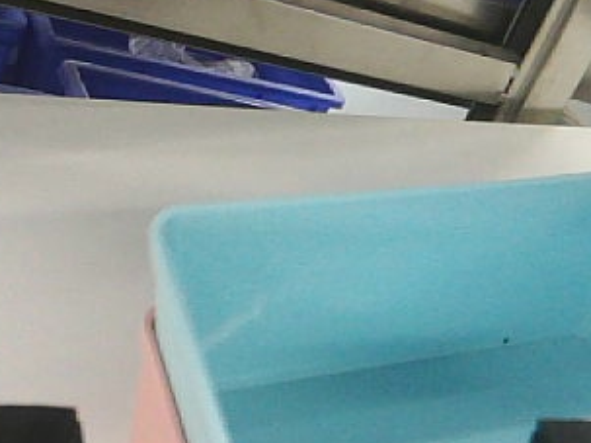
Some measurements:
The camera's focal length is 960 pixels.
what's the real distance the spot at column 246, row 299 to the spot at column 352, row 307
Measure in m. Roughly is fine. 0.06 m
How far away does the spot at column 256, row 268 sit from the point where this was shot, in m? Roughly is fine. 0.39 m
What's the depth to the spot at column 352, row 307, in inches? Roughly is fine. 17 in
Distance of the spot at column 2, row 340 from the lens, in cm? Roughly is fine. 45 cm
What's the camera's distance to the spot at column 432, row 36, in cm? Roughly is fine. 75 cm
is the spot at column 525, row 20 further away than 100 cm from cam No
